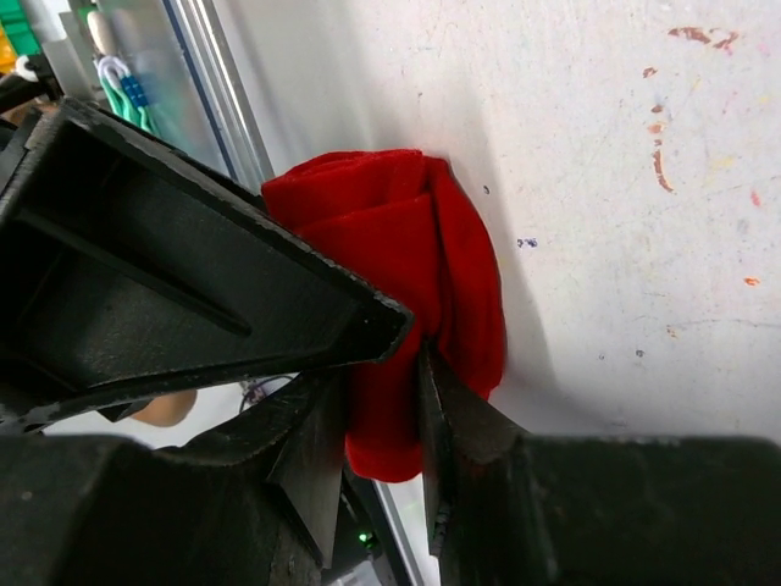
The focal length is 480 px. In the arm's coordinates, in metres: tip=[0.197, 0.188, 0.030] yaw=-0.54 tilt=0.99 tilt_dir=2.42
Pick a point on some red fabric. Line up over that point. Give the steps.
Red fabric: at (388, 214)
Going straight down, the gripper lands at: (440, 321)
Error right in the image ≈ 0.002 m
Error up in the image ≈ 0.050 m
Image right, in the arm's axes = (cos(yaw), sin(yaw)) = (cos(-0.54), sin(-0.54)) = (0.858, -0.514)
Image up, in the arm's axes = (-sin(yaw), cos(yaw)) = (0.514, 0.858)
Move = error right · image right + error up · image up = 0.002 · (0.858, -0.514) + 0.050 · (0.514, 0.858) = (0.027, 0.042) m
Goal = tip + move = (0.197, 0.188) + (0.027, 0.042) = (0.224, 0.230) m
Distance to move = √(0.027² + 0.042²) = 0.050 m
Lined up before the move (within 0.02 m)? 0.050 ≥ 0.02, so no
